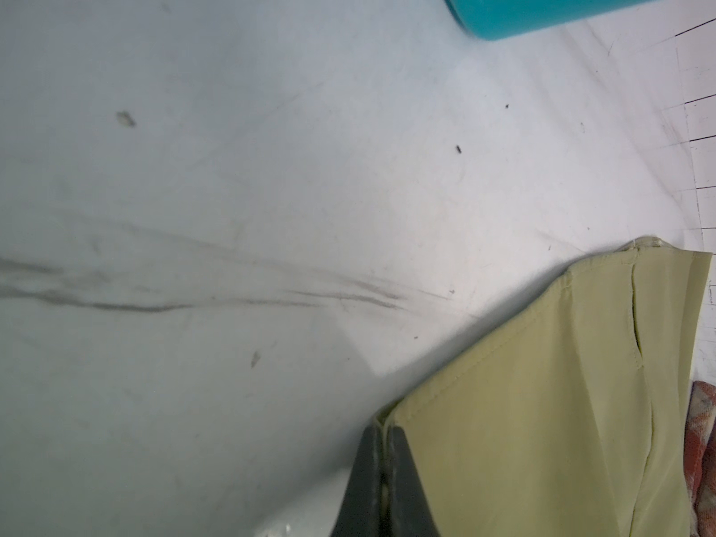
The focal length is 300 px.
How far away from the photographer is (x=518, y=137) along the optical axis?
0.457 ft

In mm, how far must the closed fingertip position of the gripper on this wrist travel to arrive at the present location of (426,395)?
26

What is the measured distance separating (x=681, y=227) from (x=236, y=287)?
0.495 m

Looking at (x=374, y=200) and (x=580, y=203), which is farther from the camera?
(x=580, y=203)

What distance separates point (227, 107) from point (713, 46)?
18.71 inches

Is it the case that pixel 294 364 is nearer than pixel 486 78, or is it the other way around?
pixel 294 364

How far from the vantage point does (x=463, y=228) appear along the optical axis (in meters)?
0.121

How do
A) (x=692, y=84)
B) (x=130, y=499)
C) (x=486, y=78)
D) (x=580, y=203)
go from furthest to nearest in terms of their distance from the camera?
(x=692, y=84) > (x=580, y=203) > (x=486, y=78) > (x=130, y=499)

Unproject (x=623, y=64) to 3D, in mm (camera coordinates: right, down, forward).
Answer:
(193, -139, 207)

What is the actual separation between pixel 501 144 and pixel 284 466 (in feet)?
0.466

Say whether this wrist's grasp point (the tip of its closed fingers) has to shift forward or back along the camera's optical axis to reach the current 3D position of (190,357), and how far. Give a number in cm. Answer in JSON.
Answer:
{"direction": "back", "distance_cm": 2.3}

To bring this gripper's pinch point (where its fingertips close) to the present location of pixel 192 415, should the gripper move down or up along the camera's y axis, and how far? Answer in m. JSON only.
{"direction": "up", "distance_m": 0.018}

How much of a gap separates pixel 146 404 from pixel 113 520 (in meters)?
0.022

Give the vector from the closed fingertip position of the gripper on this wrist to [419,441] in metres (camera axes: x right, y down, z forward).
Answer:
(0.016, 0.008, 0.013)

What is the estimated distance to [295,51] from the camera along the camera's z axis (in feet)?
0.267

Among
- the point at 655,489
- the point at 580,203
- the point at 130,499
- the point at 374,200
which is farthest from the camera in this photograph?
the point at 655,489

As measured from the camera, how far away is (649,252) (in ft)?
0.811

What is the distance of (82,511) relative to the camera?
0.064 m

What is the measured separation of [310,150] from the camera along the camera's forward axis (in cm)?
8.5

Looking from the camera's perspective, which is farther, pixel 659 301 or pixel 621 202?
pixel 659 301

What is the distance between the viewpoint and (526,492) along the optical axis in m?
0.140

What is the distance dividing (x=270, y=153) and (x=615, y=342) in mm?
259

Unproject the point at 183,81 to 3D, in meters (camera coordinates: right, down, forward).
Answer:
(-0.038, -0.039, 0.069)

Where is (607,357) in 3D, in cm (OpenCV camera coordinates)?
(17.4, 5.8, 20.0)

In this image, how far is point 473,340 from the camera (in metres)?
0.129

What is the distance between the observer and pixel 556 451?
0.153 metres
